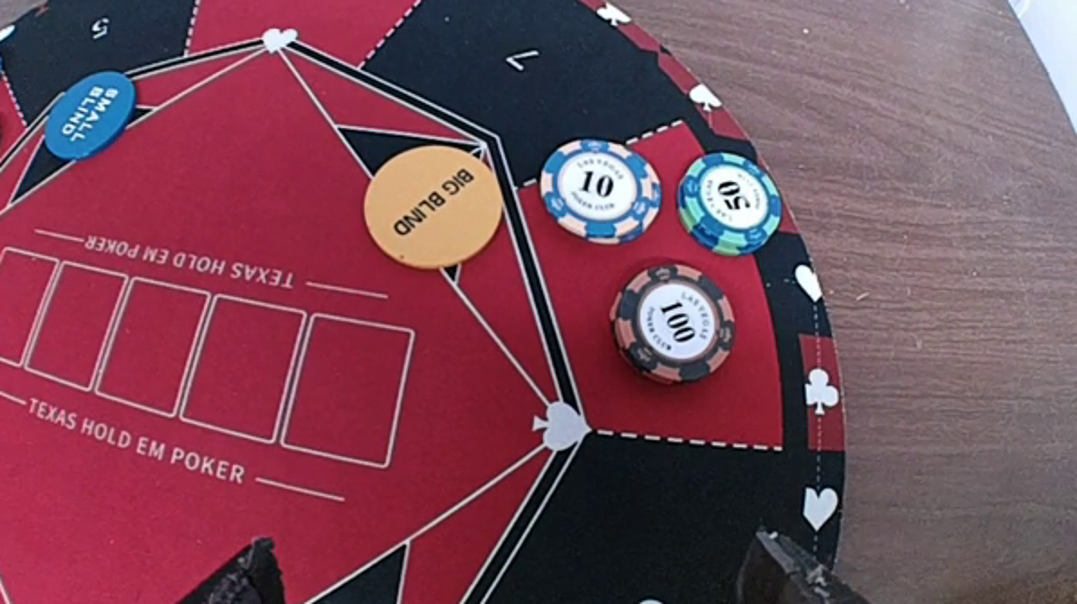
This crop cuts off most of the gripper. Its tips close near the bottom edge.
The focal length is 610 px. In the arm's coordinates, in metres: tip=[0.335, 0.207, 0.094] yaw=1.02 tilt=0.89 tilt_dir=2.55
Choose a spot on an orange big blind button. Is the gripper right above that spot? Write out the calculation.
Orange big blind button: pixel (437, 206)
Where the gripper would land: (505, 568)
Offset right in the image ≈ -0.023 m
Offset up in the image ≈ 0.120 m
Image right, in the arm's axes = (cos(yaw), sin(yaw)) = (cos(1.02), sin(1.02)) = (0.523, 0.852)
Image up, in the arm's axes = (-sin(yaw), cos(yaw)) = (-0.852, 0.523)
Move = offset right · image right + offset up · image up = -0.023 · (0.523, 0.852) + 0.120 · (-0.852, 0.523) = (-0.114, 0.043) m
Goal = tip + move = (0.335, 0.207) + (-0.114, 0.043) = (0.221, 0.250) m
Distance to move = √((-0.114)² + 0.043²) = 0.122 m
Lined up (within 0.02 m)? 0.122 ≥ 0.02, so no
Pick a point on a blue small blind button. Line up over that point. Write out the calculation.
Blue small blind button: pixel (91, 114)
Where the gripper would land: (505, 568)
Offset right in the image ≈ -0.183 m
Offset up in the image ≈ 0.168 m
Image right, in the arm's axes = (cos(yaw), sin(yaw)) = (cos(1.02), sin(1.02)) = (0.523, 0.852)
Image up, in the arm's axes = (-sin(yaw), cos(yaw)) = (-0.852, 0.523)
Move = offset right · image right + offset up · image up = -0.183 · (0.523, 0.852) + 0.168 · (-0.852, 0.523) = (-0.239, -0.068) m
Goal = tip + move = (0.335, 0.207) + (-0.239, -0.068) = (0.096, 0.139) m
Distance to move = √((-0.239)² + (-0.068)²) = 0.248 m
Already lined up (within 0.02 m)? 0.248 ≥ 0.02, so no
